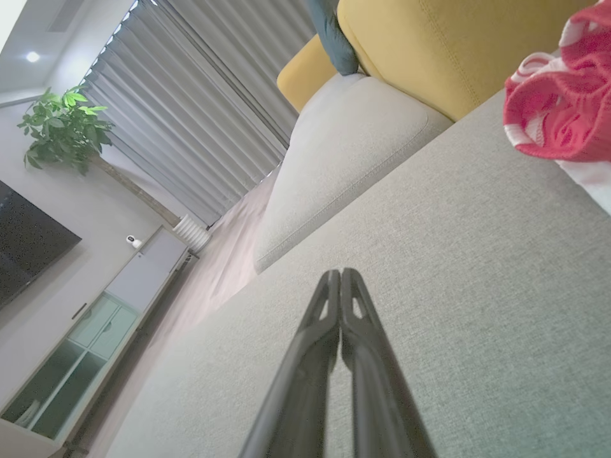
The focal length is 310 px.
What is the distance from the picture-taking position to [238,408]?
0.990 feet

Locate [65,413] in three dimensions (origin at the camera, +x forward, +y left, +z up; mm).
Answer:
(1894, 1447, -1114)

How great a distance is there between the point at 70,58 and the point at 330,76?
287.4cm

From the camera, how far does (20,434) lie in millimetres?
1705

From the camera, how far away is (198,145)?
156.21 inches

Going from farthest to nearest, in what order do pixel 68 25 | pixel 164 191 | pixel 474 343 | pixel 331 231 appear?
1. pixel 164 191
2. pixel 68 25
3. pixel 331 231
4. pixel 474 343

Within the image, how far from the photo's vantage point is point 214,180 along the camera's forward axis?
4.164 metres

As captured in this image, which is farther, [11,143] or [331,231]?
[11,143]

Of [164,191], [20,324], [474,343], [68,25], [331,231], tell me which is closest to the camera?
[474,343]

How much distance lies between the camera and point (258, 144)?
3.896m

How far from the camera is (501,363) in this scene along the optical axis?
0.157 meters

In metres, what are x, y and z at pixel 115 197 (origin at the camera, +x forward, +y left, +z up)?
(3.485, 1.970, 0.321)

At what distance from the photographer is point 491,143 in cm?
30.1

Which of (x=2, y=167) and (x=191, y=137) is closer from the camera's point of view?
(x=2, y=167)

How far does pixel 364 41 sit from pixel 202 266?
235.4cm

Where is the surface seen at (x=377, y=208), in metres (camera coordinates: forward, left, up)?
(0.381, -0.088, 0.025)

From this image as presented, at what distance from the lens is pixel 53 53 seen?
3.444m

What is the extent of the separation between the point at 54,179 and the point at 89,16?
1719 mm

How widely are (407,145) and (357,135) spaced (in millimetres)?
190

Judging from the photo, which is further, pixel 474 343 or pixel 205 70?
pixel 205 70

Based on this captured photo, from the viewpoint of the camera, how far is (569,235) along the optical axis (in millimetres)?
175

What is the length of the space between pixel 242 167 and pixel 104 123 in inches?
56.10

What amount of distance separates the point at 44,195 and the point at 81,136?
665 millimetres
